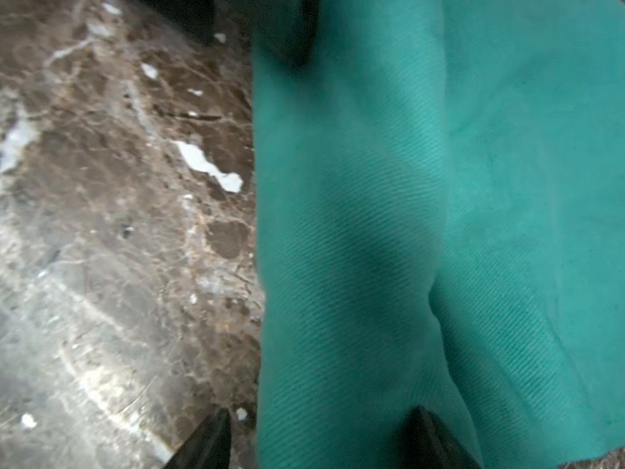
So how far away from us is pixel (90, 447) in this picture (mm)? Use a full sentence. The camera sees pixel (90, 447) at a depth of 112 mm.
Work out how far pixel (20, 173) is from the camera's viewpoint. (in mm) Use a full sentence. From the viewpoint of this photo, pixel (20, 173) is 116 mm away.
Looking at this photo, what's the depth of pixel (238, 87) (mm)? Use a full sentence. The camera sees pixel (238, 87) at a depth of 141 mm.
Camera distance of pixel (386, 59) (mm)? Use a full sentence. The photo places pixel (386, 59) at a depth of 100 mm.
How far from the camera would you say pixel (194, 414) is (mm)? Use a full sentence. The scene depth at pixel (194, 414) is 122 mm.
